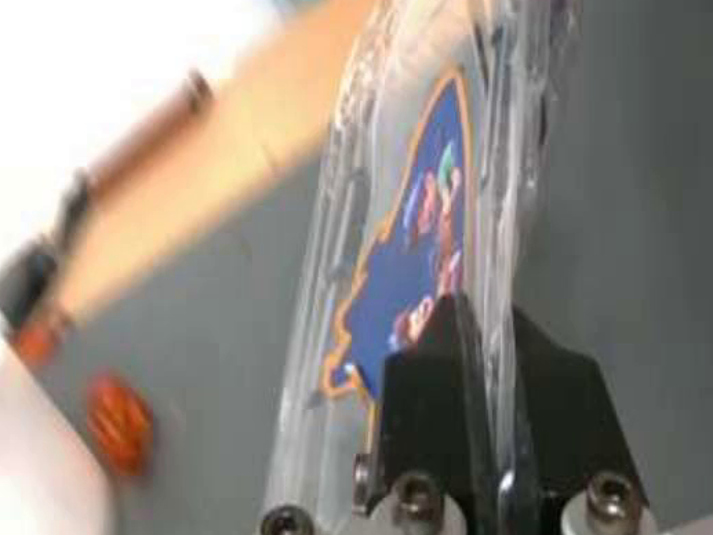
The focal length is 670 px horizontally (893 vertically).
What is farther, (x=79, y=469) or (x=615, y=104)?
(x=79, y=469)

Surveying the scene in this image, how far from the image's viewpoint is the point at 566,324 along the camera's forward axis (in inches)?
8.82

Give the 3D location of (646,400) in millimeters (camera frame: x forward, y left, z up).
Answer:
(188, -85, -29)

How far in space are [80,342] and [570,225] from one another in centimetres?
39.9

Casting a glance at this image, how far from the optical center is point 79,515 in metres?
0.32

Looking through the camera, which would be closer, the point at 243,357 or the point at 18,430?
the point at 18,430

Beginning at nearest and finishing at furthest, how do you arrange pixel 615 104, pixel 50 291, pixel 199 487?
pixel 615 104 < pixel 199 487 < pixel 50 291

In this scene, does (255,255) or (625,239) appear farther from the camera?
(255,255)

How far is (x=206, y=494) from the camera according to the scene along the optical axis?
12.17 inches

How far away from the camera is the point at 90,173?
726 millimetres

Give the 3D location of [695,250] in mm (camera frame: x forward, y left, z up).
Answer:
(205, -108, 4)

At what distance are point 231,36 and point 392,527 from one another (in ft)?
2.21

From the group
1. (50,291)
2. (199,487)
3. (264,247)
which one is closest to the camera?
(199,487)

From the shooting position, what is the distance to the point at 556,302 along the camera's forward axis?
0.762 ft

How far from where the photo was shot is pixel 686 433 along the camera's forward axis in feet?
0.57

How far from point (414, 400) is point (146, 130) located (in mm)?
629

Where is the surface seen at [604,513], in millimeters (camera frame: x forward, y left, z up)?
(85, -33, -24)

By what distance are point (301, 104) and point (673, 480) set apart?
37.6 cm

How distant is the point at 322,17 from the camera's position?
1.932 ft

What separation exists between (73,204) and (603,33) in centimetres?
57.5

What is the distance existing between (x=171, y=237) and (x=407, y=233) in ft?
1.29

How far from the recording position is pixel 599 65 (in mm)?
292

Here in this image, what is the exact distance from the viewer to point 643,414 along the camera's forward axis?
187 millimetres
